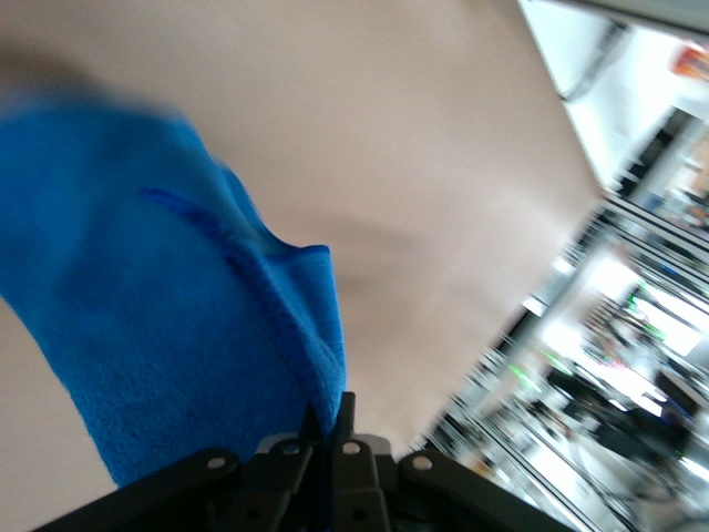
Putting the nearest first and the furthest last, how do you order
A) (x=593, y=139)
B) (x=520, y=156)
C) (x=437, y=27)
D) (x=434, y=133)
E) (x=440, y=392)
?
(x=437, y=27)
(x=434, y=133)
(x=520, y=156)
(x=593, y=139)
(x=440, y=392)

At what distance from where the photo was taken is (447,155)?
65.1 cm

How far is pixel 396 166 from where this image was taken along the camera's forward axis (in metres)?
0.582

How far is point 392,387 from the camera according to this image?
3.645 feet

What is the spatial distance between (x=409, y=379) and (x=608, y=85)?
82.1cm

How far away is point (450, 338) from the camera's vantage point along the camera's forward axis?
1.202 m

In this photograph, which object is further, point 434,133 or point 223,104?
point 434,133

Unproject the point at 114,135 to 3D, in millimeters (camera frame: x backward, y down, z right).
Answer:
(-216, -68, -123)

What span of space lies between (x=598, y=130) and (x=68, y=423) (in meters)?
1.100

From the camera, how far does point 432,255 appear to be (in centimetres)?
81.8

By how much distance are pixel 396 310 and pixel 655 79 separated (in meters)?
0.792

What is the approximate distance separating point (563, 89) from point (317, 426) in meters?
0.821

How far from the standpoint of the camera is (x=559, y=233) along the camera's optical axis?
4.358 ft

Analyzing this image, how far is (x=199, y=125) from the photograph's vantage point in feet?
1.197

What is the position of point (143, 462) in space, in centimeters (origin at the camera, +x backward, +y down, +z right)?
(-15.3, 6.9, -7.7)

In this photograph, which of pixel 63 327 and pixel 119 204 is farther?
pixel 119 204

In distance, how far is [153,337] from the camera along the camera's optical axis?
0.173m

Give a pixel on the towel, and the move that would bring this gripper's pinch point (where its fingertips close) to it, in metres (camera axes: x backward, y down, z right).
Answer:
(144, 321), offset (-0.012, -0.041, -0.078)
